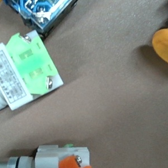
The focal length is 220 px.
Next: overall length of the green block at (x=30, y=63). (Unit: centimetres)
Answer: 3.6 cm.
width of the green block at (x=30, y=63)? (Unit: centimetres)
Answer: 1.9 cm.
The green block at (x=30, y=63) — depth? (Unit: centimetres)
Answer: 12.3 cm.
